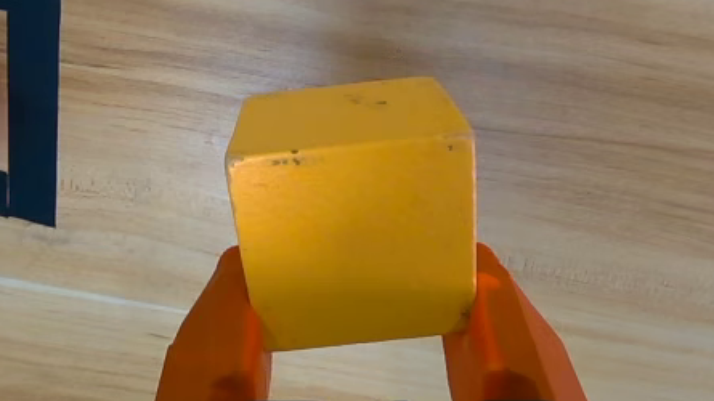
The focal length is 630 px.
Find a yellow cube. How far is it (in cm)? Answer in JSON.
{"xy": [350, 177], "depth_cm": 11.1}
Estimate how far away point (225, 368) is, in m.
0.106
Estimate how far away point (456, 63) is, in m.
0.226
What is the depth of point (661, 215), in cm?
24.1
